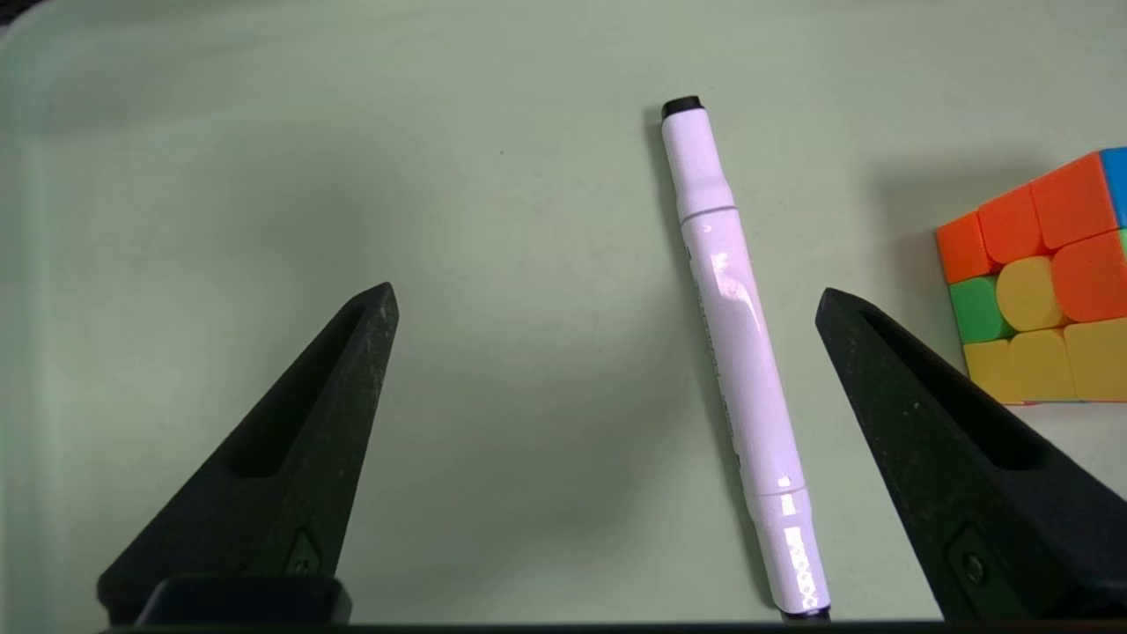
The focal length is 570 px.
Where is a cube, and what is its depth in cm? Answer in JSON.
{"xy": [1049, 272], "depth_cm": 13.8}
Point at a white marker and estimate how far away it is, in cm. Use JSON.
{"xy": [735, 351], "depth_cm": 15.8}
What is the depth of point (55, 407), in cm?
17.2
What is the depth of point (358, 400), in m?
0.10
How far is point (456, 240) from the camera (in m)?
0.18
